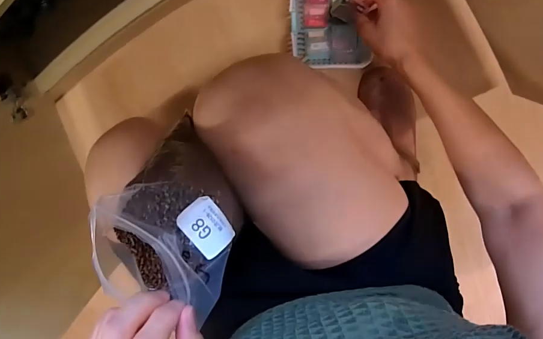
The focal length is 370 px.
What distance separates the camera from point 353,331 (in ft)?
0.788

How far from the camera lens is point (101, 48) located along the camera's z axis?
60.5 centimetres

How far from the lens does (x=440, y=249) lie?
42.1 centimetres

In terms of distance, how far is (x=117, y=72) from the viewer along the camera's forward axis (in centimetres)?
71.5

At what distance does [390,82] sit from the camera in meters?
0.601

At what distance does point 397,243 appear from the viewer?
0.357 metres

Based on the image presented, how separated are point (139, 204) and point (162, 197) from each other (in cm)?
1.9

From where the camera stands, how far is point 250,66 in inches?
11.63

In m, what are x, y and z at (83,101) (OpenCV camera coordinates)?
(-0.429, -0.155, 0.751)

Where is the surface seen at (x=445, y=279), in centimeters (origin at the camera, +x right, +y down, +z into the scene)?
(22.1, 14.1, 42.0)

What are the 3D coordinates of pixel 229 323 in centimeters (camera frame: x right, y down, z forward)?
(-5.4, 17.9, 40.6)

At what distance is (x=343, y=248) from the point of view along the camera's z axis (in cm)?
33.9

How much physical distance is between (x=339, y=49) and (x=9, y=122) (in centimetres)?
60.1

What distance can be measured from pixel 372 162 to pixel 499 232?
142 mm

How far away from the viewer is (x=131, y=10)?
22.64 inches
